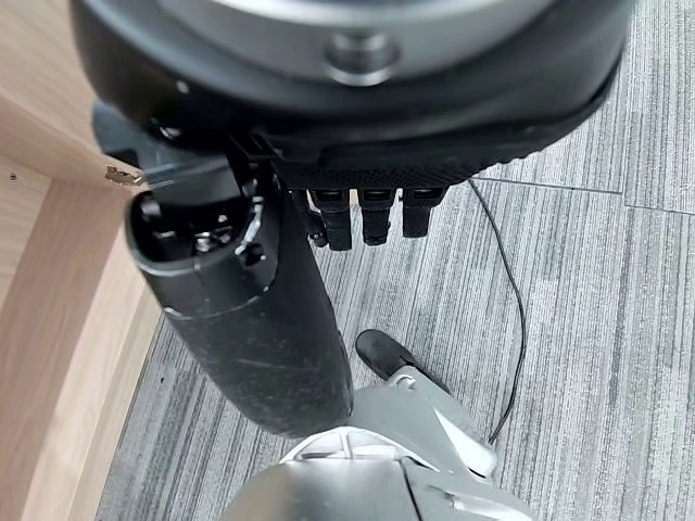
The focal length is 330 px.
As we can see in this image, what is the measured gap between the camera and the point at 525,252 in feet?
1.861

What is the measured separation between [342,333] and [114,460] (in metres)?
0.485

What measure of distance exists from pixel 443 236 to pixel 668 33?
58.2 cm

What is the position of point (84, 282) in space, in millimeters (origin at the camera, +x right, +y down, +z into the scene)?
(-491, 24, 612)

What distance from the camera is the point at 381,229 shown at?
14.3cm

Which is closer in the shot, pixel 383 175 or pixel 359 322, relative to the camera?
pixel 383 175

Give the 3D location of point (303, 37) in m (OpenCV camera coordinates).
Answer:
(-0.006, -0.030, 0.042)

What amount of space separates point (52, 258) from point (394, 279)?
0.661 meters

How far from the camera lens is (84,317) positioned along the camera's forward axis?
0.599 meters

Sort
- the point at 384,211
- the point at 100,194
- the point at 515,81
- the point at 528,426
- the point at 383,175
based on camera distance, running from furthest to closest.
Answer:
the point at 100,194 → the point at 528,426 → the point at 384,211 → the point at 383,175 → the point at 515,81

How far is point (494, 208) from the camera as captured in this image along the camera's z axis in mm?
590

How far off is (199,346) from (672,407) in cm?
69.7

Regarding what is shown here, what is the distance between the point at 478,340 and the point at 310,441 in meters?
0.467

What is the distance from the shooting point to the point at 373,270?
23.89 inches

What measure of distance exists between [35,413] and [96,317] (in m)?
0.196

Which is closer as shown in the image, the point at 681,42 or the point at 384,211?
the point at 384,211

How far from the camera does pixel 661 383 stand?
500 millimetres

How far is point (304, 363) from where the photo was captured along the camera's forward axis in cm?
8.6

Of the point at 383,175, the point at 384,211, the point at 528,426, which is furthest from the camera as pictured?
the point at 528,426

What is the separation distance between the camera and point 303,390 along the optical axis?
92 mm

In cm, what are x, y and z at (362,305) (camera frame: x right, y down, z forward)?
(2.6, 6.4, 59.7)

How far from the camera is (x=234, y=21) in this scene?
0.040m
